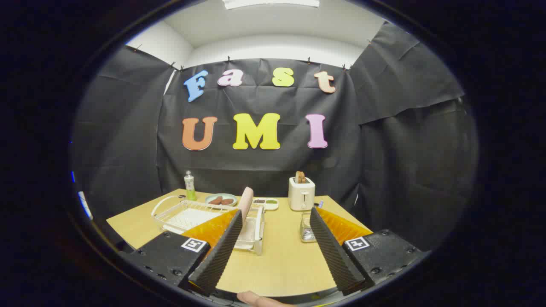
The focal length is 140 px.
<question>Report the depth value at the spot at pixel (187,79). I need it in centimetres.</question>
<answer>approximately 89.3cm</answer>
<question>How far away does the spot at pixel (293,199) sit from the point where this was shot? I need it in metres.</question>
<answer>approximately 0.687m</answer>
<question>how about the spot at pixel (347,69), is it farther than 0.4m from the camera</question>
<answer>yes</answer>
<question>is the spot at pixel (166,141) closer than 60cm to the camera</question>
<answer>no</answer>
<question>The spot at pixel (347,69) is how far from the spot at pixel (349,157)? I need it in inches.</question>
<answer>approximately 42.6in</answer>
